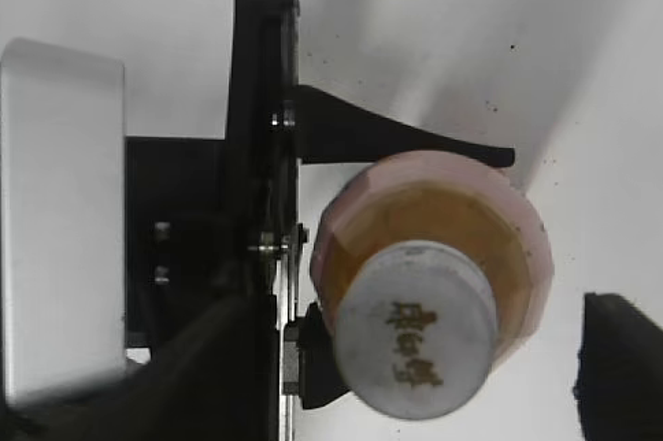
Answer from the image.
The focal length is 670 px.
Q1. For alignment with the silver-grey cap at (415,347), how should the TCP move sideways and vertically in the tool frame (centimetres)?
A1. 0.1 centimetres left and 0.8 centimetres up, roughly.

